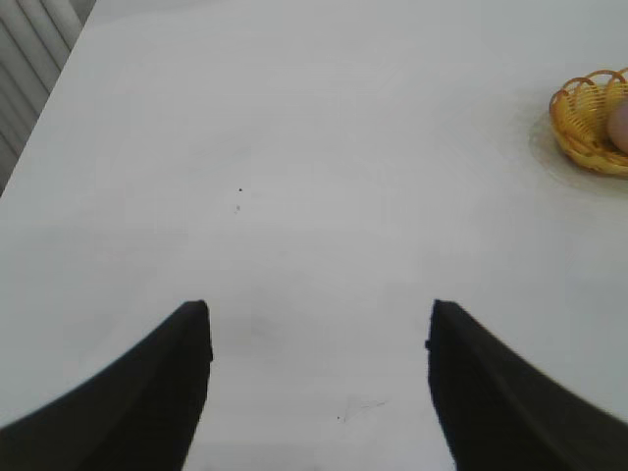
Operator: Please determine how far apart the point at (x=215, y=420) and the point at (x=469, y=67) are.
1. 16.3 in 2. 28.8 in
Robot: 1
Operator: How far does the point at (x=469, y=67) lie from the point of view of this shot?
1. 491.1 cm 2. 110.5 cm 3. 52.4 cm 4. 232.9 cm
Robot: 3
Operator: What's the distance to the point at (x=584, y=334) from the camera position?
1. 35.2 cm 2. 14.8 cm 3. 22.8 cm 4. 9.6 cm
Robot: 1
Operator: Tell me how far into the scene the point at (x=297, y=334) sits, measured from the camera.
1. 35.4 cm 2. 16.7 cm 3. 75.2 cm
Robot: 1
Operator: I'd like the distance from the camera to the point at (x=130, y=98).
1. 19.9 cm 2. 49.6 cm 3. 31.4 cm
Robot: 2
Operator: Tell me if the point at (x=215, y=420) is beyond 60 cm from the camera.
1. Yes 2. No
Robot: 2
